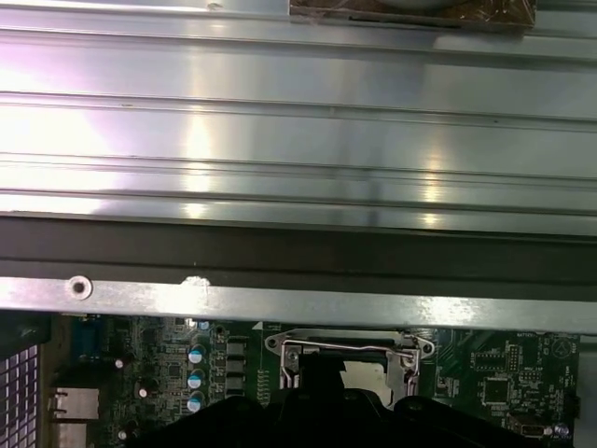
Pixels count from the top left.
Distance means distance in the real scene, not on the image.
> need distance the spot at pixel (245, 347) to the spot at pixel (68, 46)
approximately 22.8cm
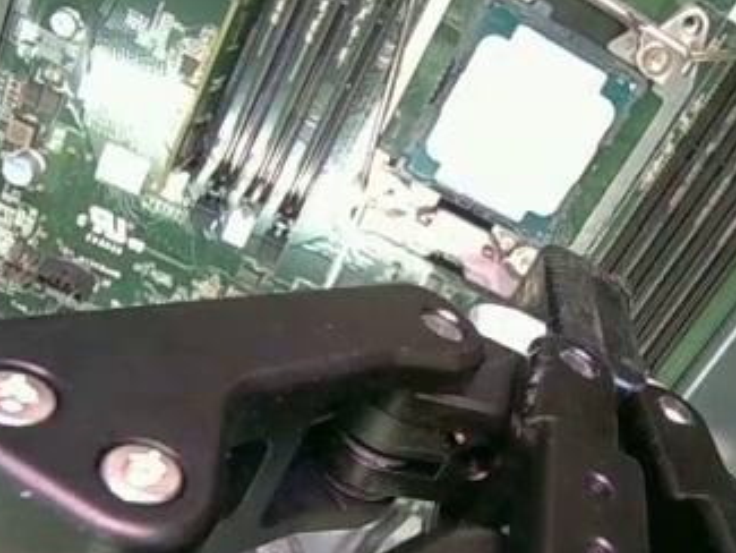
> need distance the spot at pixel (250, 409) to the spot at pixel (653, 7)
approximately 19.8cm
